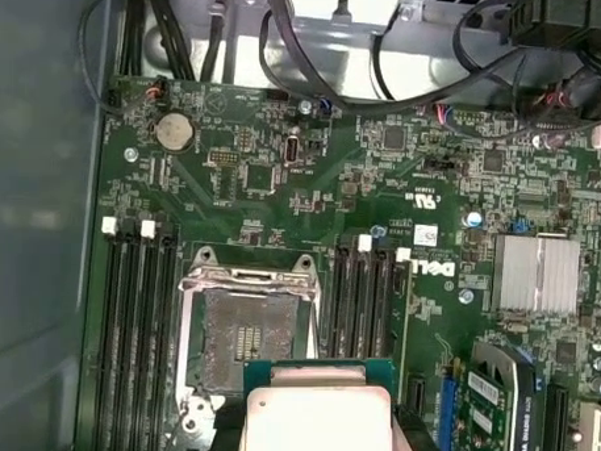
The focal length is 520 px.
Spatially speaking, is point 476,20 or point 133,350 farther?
point 476,20

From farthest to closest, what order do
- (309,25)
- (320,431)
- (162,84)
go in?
1. (162,84)
2. (309,25)
3. (320,431)

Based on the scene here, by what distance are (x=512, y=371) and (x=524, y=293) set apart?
2.74 inches

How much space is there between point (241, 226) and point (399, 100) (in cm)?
11.9

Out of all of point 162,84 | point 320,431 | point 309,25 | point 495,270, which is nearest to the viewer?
point 320,431

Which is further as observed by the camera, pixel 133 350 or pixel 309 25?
pixel 133 350

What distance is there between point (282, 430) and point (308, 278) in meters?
0.148

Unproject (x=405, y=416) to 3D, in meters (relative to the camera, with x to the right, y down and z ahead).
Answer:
(0.029, 0.054, 0.148)

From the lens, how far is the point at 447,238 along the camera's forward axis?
299 millimetres

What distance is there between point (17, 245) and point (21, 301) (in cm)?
2.5

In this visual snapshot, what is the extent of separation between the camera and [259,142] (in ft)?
0.960

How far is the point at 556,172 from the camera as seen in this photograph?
30.3cm

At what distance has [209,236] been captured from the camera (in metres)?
0.290

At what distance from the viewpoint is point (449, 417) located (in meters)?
0.289

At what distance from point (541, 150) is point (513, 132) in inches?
0.88

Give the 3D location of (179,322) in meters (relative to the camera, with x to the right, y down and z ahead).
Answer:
(-0.067, 0.054, 0.287)

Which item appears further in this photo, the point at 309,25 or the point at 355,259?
the point at 355,259

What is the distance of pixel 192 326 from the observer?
28.8 cm

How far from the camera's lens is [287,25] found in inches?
8.88

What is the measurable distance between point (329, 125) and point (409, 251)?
8.4 centimetres

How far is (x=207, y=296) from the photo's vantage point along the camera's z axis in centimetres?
28.8

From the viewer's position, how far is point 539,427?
300 millimetres

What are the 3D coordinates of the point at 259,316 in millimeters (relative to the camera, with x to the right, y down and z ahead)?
(-23, 50, 289)
